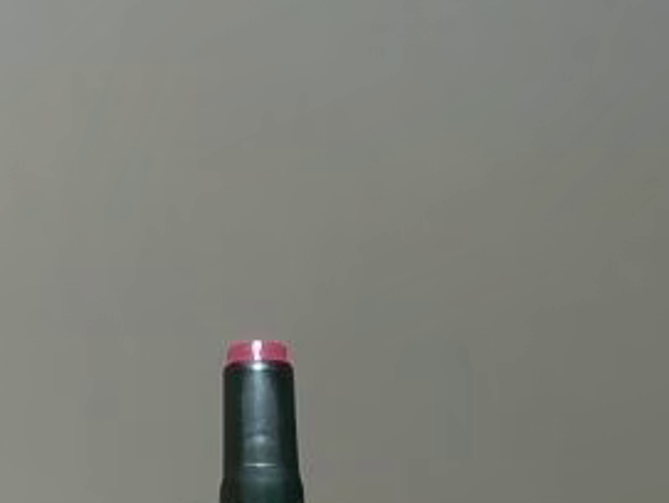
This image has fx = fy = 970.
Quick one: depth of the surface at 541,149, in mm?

Maybe 280 mm.

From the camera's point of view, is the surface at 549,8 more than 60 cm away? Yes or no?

No.

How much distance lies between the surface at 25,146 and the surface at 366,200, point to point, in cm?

Best guess: 11 cm.

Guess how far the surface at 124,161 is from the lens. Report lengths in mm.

Roughly 291 mm from the viewpoint.

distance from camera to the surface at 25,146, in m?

The depth is 0.29 m.

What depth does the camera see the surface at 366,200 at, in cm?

29 cm or so.

